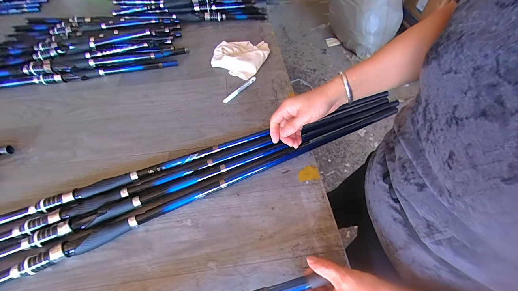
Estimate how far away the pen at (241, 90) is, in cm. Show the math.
Edge pixels: (223, 103), (255, 77)
Physical size across the view ≈ 11.3 cm
Apparent size = √((255 - 223)² + (103 - 77)²) = 41 px
Focal length ≈ 230 px
Distance = focal length · physical size / apparent size = 230 · 11.3 / 41 = 63.4 cm
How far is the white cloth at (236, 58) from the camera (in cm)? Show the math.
Edge pixels: (211, 59), (266, 59)
Physical size across the view ≈ 17.1 cm
Apparent size = 266 - 211 = 55 px
Distance = focal length · physical size / apparent size = 230 · 17.1 / 55 = 71.5 cm
